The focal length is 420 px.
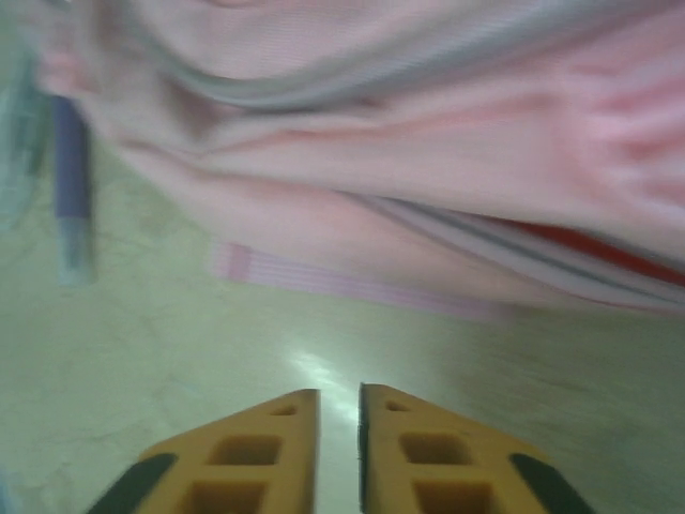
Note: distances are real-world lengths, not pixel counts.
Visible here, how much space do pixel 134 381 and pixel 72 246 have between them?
0.264 ft

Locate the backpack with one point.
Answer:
[428,161]

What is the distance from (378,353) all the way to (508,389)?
3.8cm

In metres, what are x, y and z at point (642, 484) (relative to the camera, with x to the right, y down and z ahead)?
(0.066, 0.051, 0.092)

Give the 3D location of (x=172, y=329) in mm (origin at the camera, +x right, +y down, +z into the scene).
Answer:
(-74, 32, 180)

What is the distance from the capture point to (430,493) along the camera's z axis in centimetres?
5.9

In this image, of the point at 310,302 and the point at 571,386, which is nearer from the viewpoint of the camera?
the point at 571,386

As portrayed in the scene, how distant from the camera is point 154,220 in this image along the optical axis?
19.7cm

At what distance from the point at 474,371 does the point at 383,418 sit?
47 mm

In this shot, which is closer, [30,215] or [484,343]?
[484,343]

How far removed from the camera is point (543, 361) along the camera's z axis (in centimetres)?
10.6

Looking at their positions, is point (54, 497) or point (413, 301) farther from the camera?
point (54, 497)

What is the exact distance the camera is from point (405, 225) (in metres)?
0.114

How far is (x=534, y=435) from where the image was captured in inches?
4.11

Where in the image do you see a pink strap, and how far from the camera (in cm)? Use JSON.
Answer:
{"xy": [353, 285], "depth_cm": 13.6}

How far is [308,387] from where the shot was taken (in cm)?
14.1

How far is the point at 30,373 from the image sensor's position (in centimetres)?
24.1

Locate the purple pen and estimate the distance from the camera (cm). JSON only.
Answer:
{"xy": [70, 171], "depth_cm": 22.2}

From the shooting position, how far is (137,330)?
193mm

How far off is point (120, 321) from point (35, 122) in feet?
0.495
